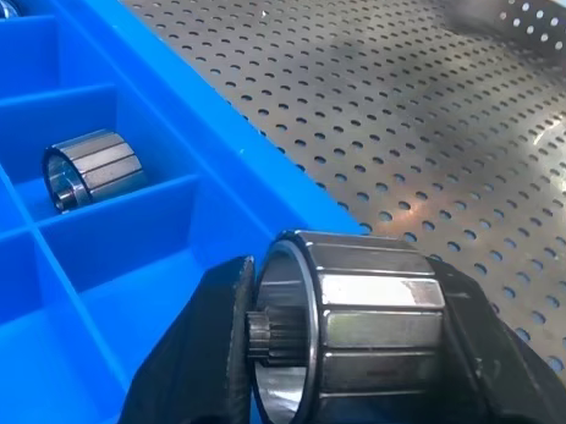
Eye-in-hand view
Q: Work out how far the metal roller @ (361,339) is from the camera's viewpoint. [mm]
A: 67 mm, roughly.
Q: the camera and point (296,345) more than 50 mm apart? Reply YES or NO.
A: YES
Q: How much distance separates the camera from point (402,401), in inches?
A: The camera is 2.7 in from point (402,401).
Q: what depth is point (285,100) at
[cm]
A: Around 28.3 cm.
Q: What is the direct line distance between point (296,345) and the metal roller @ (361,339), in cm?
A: Around 1.4 cm, point to point.
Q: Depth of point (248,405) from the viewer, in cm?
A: About 7.3 cm.
